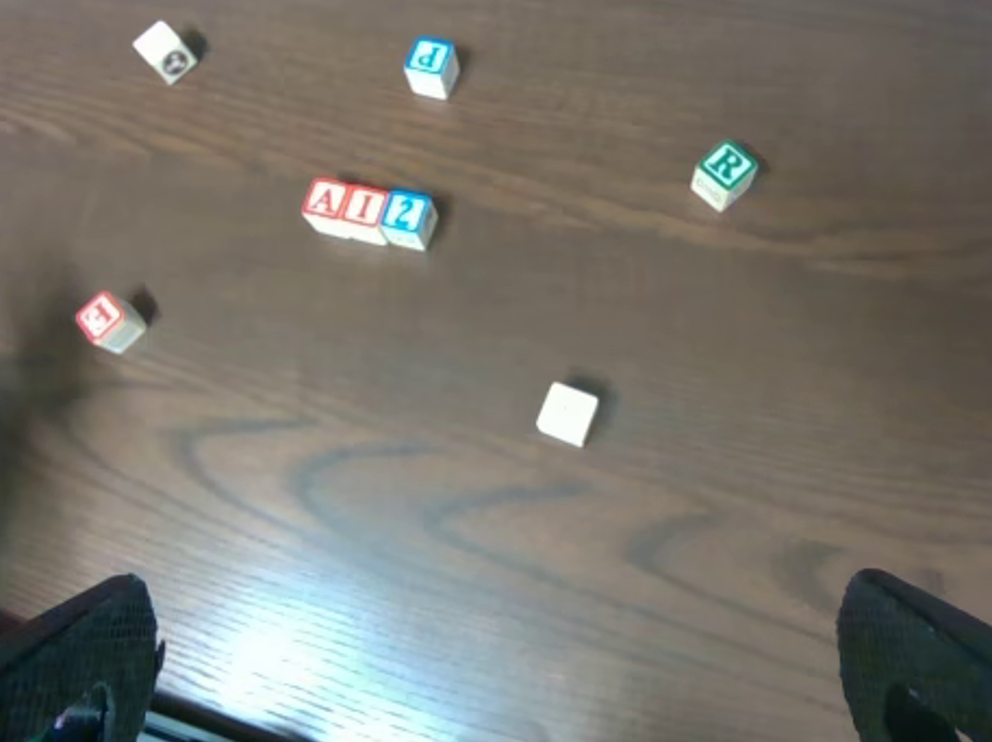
[INFO] width across the pale block at pixel (433, 61): 3.9 cm
[INFO] the green-white block at pixel (726, 170) z distance from camera: 47.0 cm
[INFO] the pale block at pixel (433, 61) distance from viewpoint: 52.5 cm
